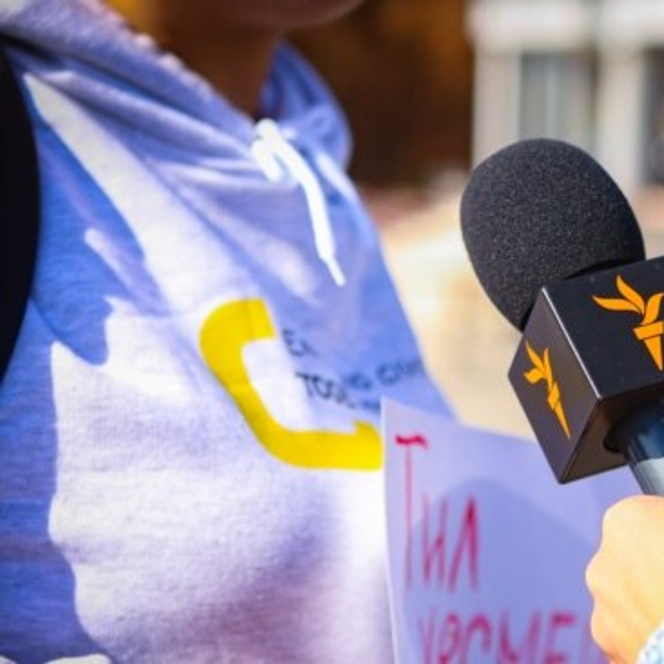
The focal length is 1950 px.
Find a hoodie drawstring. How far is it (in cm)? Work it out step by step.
Position in the image: (309, 184)
Edge pixels: (260, 120), (343, 283)
Size in the image = √((343 − 260)² + (283 − 120)²) = 183 px
Physical size ≈ 8.2 cm
Distance from the camera = focal length × physical size ÷ size in the image = 1950 × 8.2 ÷ 183 = 87.4 cm
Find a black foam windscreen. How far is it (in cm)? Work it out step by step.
Position in the image: (543, 222)
Edge pixels: (467, 249), (621, 195)
Size in the image = √((621 − 467)² + (249 − 195)²) = 163 px
Physical size ≈ 6.6 cm
Distance from the camera = focal length × physical size ÷ size in the image = 1950 × 6.6 ÷ 163 = 79.0 cm
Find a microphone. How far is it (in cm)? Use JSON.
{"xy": [597, 322], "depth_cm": 70.9}
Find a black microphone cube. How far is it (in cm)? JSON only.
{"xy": [619, 358], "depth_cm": 70.1}
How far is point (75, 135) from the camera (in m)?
0.79
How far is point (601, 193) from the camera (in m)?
0.79
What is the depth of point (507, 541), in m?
0.87
